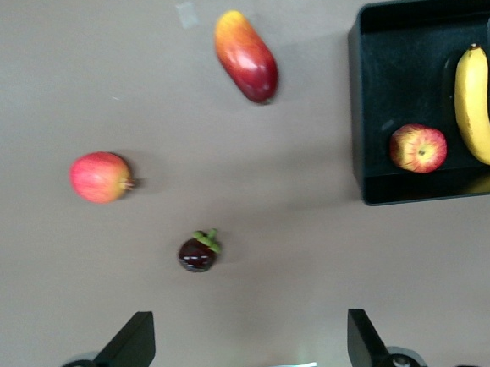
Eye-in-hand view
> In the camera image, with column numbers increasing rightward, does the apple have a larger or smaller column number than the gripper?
larger
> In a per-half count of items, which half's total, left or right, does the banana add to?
right
